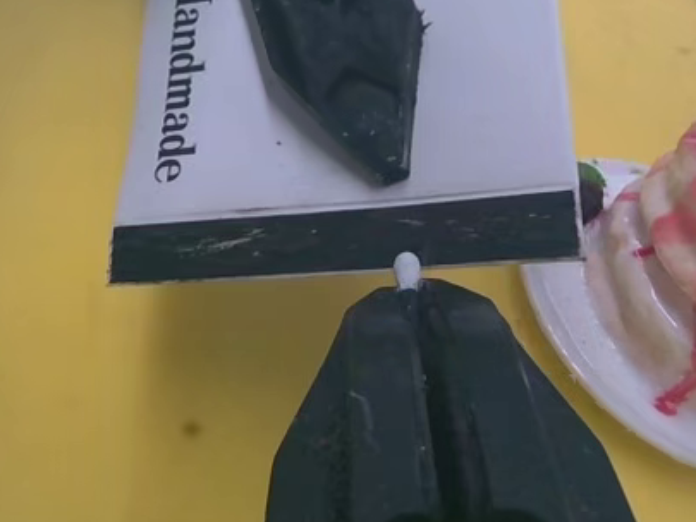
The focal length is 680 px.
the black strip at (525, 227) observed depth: 106 mm
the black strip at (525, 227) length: 80 mm
